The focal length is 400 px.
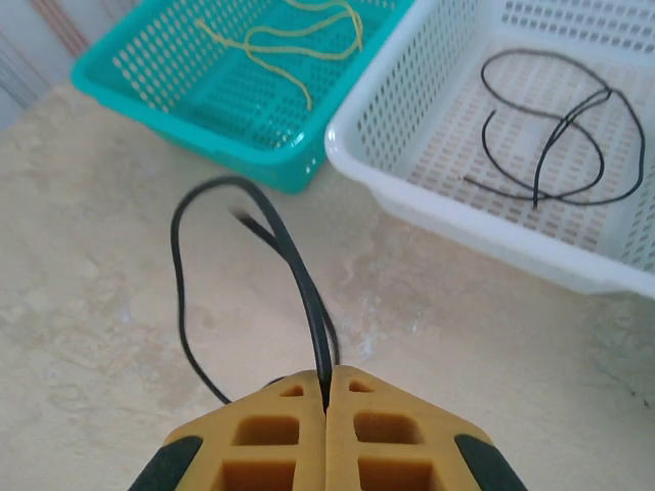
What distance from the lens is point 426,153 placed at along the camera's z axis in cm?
39.9

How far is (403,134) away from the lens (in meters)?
0.381

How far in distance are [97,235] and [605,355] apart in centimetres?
47.1

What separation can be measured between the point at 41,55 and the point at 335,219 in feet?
1.701

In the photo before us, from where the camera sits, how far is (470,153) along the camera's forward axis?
39.1cm

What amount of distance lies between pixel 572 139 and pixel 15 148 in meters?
0.631

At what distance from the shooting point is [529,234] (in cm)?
23.9

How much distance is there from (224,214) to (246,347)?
13.9cm

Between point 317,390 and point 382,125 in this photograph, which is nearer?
point 317,390

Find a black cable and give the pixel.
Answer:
(303,276)

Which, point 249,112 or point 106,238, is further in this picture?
point 249,112

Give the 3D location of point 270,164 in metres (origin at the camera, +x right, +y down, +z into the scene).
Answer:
(-0.040, -0.057, 0.293)

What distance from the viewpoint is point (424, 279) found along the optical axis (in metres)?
0.347

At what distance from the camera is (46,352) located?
36.4 cm

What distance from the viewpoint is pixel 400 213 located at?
35.5 centimetres

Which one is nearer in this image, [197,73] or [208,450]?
[208,450]

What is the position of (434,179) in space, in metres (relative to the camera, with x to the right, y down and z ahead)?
(0.104, -0.061, 0.384)

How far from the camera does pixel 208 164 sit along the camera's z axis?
44.0cm
